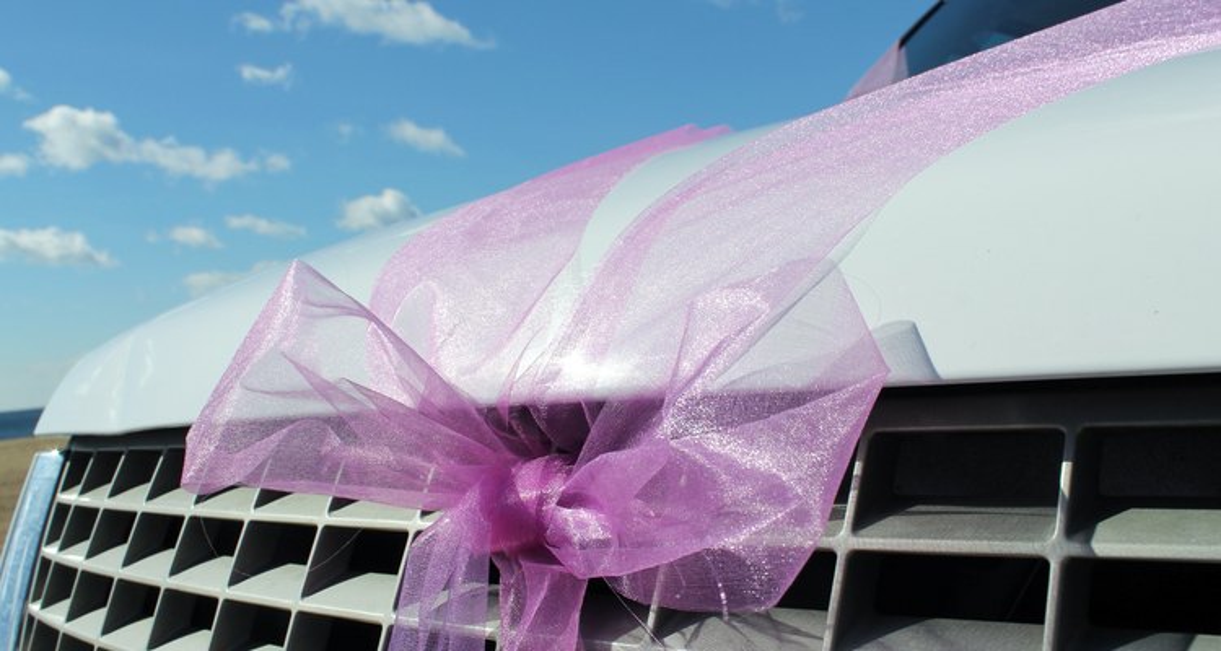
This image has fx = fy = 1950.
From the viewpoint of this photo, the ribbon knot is 91.8 cm away.
